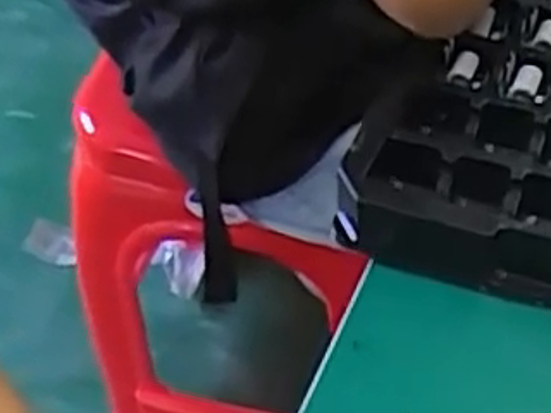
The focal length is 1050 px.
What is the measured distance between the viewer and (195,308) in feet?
4.25

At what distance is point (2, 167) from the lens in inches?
62.32

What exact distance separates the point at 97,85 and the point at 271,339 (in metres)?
0.49

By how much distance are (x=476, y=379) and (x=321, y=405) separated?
0.208 feet

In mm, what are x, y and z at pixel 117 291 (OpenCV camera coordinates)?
(-138, 77, 995)

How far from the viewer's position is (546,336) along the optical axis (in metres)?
0.43

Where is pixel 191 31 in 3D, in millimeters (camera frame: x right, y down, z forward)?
(-51, -111, 693)

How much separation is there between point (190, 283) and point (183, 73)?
66.5 centimetres

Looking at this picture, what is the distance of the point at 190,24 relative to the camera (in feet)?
2.27

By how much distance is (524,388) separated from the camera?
41.6 centimetres

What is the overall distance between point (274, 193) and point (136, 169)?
0.633ft

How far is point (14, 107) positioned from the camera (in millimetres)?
1582

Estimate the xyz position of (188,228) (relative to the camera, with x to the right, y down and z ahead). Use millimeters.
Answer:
(-70, 18, 912)

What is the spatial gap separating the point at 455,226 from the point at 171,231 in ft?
1.68

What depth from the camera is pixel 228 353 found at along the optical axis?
1.31 meters

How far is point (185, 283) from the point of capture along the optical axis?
4.311 ft

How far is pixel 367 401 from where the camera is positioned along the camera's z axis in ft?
1.40
